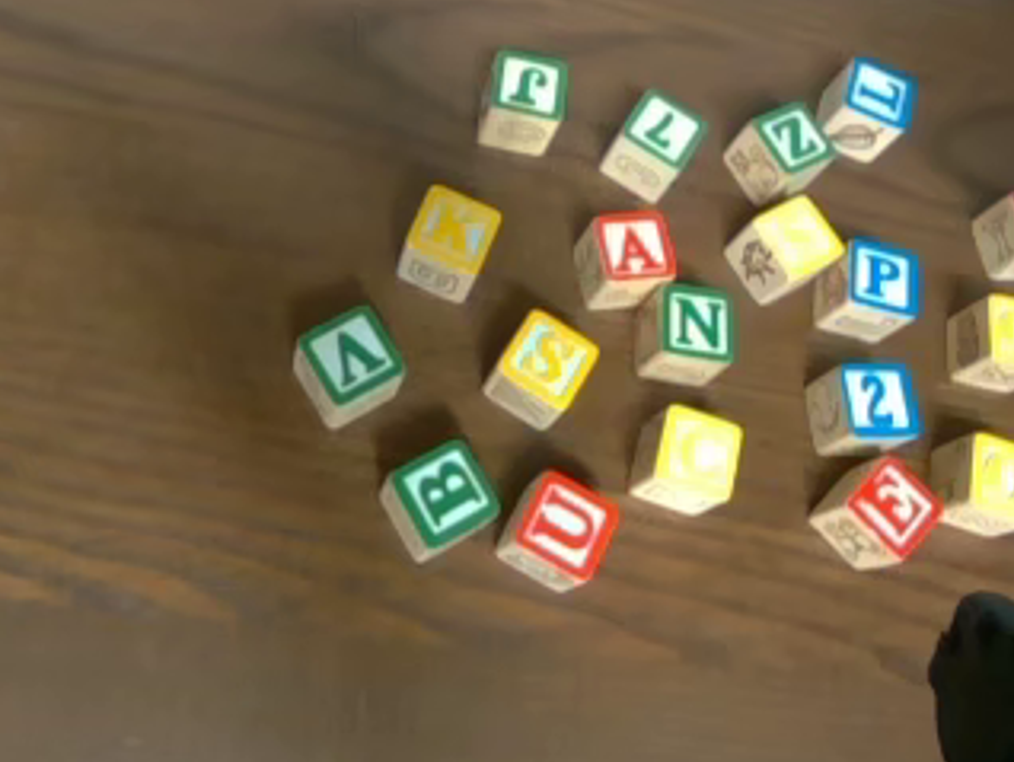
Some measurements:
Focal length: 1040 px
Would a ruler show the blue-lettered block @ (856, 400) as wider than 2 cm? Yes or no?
yes
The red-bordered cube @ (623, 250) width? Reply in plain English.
4 cm or so.
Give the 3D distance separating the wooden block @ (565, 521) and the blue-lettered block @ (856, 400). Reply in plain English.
roughly 13 cm
